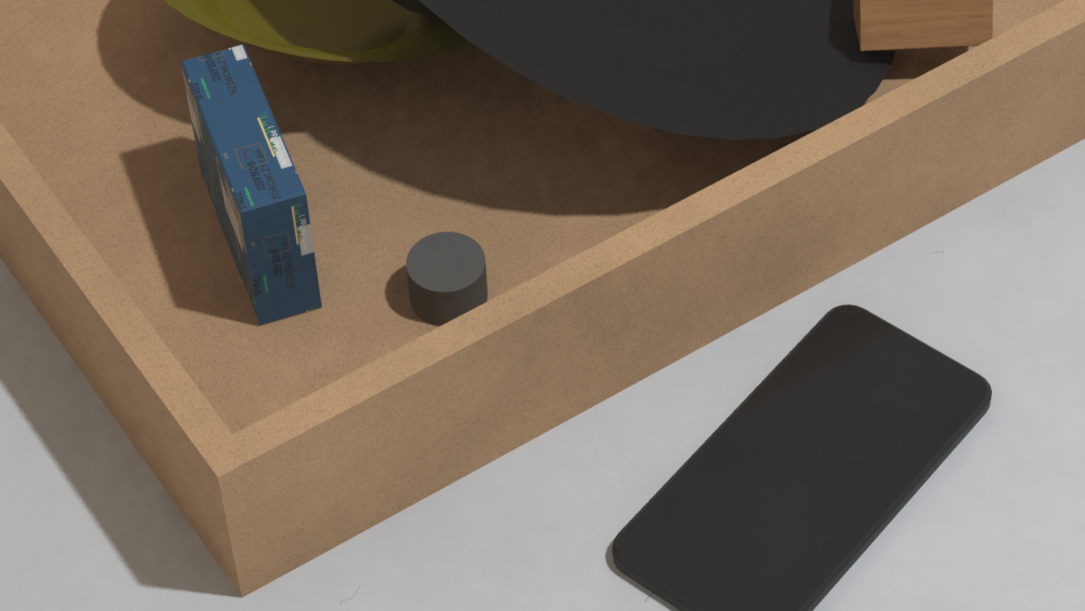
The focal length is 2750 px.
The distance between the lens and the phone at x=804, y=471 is 102.7 centimetres.
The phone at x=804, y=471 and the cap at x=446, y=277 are 16.0 centimetres apart.
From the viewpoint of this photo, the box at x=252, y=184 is 104.1 centimetres away.
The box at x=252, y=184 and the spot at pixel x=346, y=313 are 7.5 centimetres apart.
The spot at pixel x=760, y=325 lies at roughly 108.3 centimetres from the camera.
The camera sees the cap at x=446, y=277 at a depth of 107.1 centimetres.
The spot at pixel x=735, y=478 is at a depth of 102.6 centimetres.
